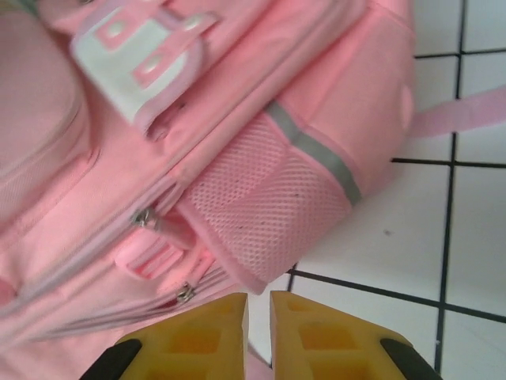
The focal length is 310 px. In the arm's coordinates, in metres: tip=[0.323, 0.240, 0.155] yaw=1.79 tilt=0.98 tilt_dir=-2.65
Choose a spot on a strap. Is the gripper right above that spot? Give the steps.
Strap: at (458, 115)
Going straight down, the gripper lands at: (339, 330)
Offset right in the picture ≈ 0.110 m
Offset up in the picture ≈ 0.146 m
Picture right, in the arm's axes = (cos(yaw), sin(yaw)) = (cos(1.79), sin(1.79)) = (-0.217, 0.976)
Picture up, in the arm's axes = (-sin(yaw), cos(yaw)) = (-0.976, -0.217)
Move = offset right × picture right + offset up × picture up = 0.110 × (-0.217, 0.976) + 0.146 × (-0.976, -0.217) = (-0.166, 0.076) m
New position = tip + move = (0.323, 0.240) + (-0.166, 0.076) = (0.157, 0.316) m
Length of the move = √((-0.166)² + 0.076²) = 0.183 m
Lined up (within 0.02 m)? 0.183 ≥ 0.02, so no
